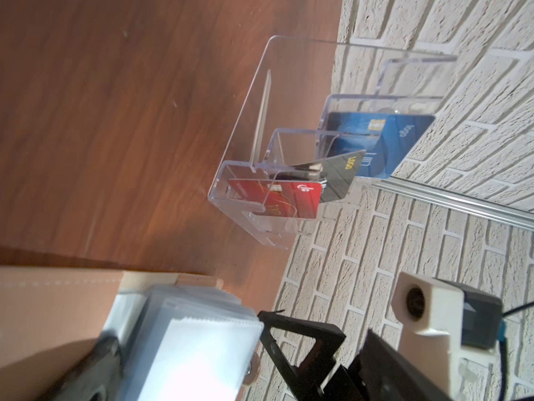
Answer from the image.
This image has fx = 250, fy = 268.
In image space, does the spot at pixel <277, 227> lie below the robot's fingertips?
no

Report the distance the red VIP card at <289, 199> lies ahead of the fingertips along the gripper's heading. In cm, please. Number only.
8

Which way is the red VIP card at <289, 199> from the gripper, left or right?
right

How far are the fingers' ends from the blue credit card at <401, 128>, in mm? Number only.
134

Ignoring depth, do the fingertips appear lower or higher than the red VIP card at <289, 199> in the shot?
lower

